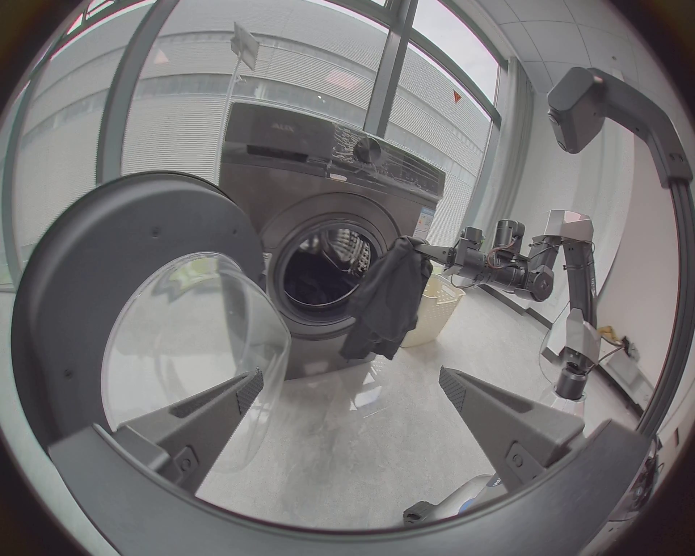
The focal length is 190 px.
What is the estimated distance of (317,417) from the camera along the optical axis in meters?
0.559

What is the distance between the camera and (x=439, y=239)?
1.866 m

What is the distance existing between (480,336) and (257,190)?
1621 millimetres

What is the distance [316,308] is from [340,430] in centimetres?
43.5

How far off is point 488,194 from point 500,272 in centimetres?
189.0

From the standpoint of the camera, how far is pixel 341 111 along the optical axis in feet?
2.956

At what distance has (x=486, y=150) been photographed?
1.491 metres

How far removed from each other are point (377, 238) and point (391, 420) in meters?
0.660

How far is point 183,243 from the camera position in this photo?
149mm

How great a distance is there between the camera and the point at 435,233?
178.9 cm

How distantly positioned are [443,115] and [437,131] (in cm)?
17.5

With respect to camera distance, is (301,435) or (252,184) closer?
(252,184)

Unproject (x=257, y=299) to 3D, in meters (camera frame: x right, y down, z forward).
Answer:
(-0.129, 0.032, 0.256)

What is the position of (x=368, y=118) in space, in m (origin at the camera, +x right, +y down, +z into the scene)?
(0.136, -0.981, 0.949)

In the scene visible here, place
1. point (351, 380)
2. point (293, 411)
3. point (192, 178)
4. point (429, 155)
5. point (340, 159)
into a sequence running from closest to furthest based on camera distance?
1. point (192, 178)
2. point (340, 159)
3. point (293, 411)
4. point (351, 380)
5. point (429, 155)

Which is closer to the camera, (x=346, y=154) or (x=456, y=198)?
(x=346, y=154)

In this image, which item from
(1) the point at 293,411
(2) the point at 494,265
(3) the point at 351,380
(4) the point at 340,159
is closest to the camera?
(2) the point at 494,265

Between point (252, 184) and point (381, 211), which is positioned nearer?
point (252, 184)

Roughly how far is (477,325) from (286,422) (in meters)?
1.549

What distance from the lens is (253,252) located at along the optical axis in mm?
307

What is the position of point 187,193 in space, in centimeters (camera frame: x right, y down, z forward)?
(-14.8, -7.8, 13.3)

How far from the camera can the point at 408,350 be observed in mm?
968

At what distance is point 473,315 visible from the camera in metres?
1.511
